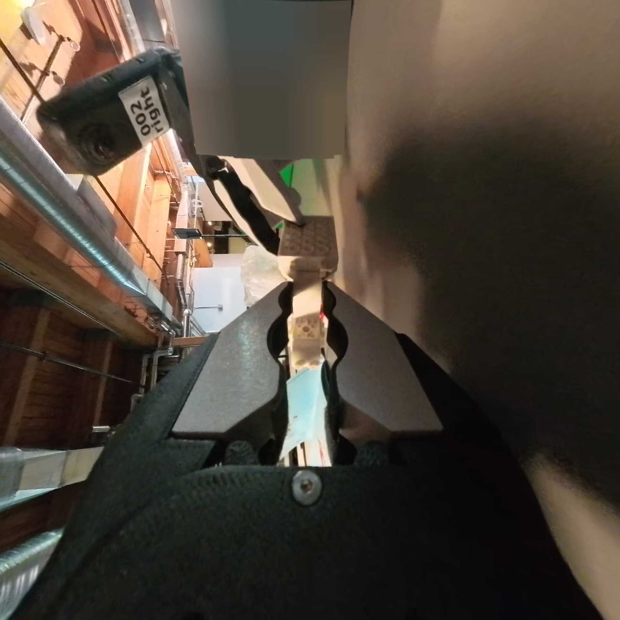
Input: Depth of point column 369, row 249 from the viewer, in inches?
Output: 5.9
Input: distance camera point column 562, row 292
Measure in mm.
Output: 56
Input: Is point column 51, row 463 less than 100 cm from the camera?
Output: No.
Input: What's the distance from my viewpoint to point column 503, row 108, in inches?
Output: 2.6
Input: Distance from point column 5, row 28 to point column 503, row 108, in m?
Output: 4.658
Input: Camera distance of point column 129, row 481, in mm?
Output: 54
